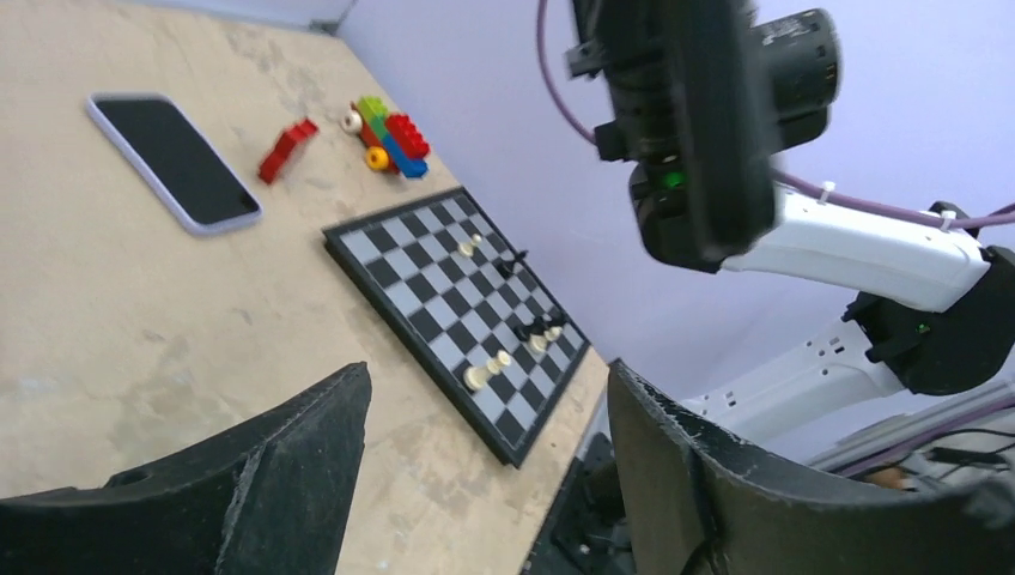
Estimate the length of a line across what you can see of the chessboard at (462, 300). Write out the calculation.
True size ≈ 31.1 cm
Opposite edges: (389, 210), (551, 410)
Apparent size = √((551 - 389)² + (410 - 210)²) = 257 px
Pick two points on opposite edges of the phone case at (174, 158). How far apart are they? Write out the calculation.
True size ≈ 15.8 cm
Opposite edges: (118, 92), (234, 229)
Apparent size = √((234 - 118)² + (229 - 92)²) = 180 px
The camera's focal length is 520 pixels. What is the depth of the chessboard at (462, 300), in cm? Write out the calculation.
Depth = focal length · true size / apparent size = 520 · 31.1 / 257 = 62.9 cm
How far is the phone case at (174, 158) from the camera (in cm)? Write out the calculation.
Depth = focal length · true size / apparent size = 520 · 15.8 / 180 = 45.6 cm
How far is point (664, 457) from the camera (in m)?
0.09
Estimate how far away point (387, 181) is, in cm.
68.9
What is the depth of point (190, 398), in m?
0.36
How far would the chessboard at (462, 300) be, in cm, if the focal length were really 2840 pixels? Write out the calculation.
Depth = focal length · true size / apparent size = 2840 · 31.1 / 257 = 343.7 cm
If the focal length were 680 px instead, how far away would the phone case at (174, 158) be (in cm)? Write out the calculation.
Depth = focal length · true size / apparent size = 680 · 15.8 / 180 = 59.7 cm
